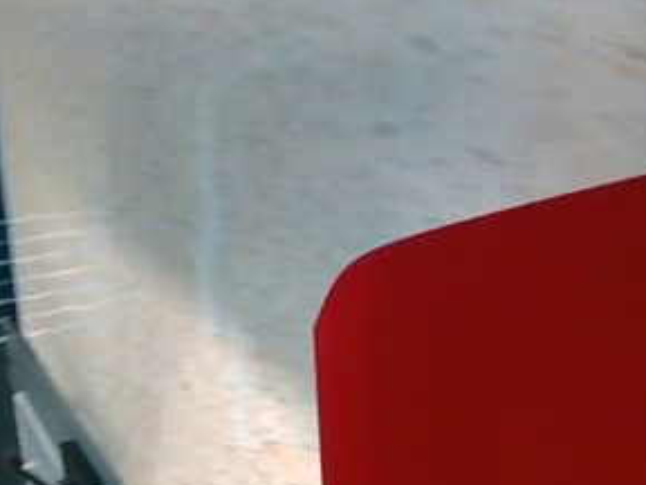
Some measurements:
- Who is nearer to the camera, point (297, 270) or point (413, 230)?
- Closer: point (413, 230)
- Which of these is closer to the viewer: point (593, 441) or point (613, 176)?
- It's point (593, 441).
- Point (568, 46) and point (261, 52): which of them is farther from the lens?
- Point (261, 52), by depth.
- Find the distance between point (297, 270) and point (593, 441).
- They're about 15.5 cm apart.
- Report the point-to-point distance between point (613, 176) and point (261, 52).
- Best guess: 14.6 cm.
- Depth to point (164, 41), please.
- Maybe 35.1 cm.
